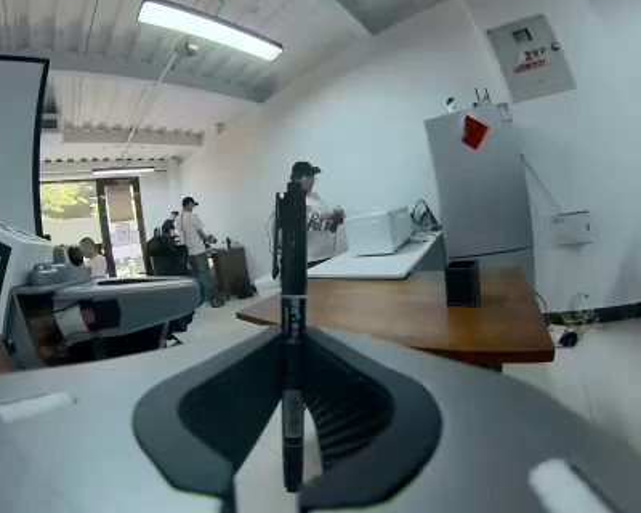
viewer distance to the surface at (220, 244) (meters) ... 3.98
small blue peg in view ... no
